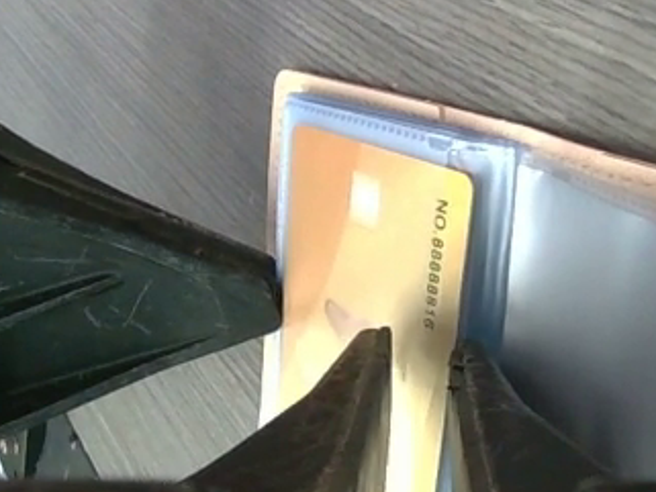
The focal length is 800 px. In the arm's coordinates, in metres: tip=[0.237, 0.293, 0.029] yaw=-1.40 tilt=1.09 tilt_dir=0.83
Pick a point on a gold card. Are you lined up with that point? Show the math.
Gold card: pixel (379, 217)
Spot straight below the gripper: (432, 349)
Error right in the picture ≈ -0.015 m
Error up in the picture ≈ 0.025 m
Picture right, in the arm's axes = (cos(yaw), sin(yaw)) = (cos(-1.40), sin(-1.40)) = (0.170, -0.985)
Picture up, in the arm's axes = (-sin(yaw), cos(yaw)) = (0.985, 0.170)
Move = error right × picture right + error up × picture up = -0.015 × (0.170, -0.985) + 0.025 × (0.985, 0.170) = (0.022, 0.019) m
Goal = tip + move = (0.237, 0.293) + (0.022, 0.019) = (0.259, 0.312) m
Length of the move = √(0.022² + 0.019²) = 0.029 m
Lined up (within 0.02 m)? 0.029 ≥ 0.02, so no
